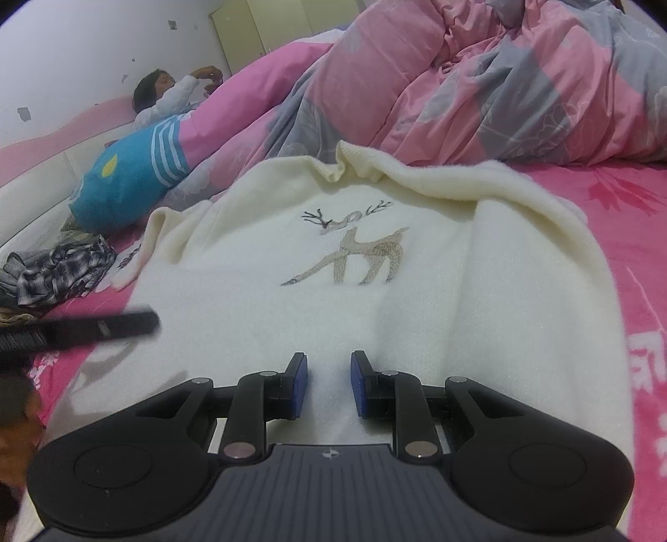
Okay, the sweater at (375, 317) versus the blue cushion at (125, 184): which one's closer to the camera?
The sweater
distance camera the person at (167, 96)
(Unit: centimetres)
Roughly 92.8 centimetres
Compute the depth of the deer at (359, 247) in camera coordinates. (Unit: centimetres)
Roughly 27.6 centimetres
Along the optical axis, what's the offset from the surface at (575, 250) to the surface at (341, 106) in centimetres?
Roughly 27.7 centimetres
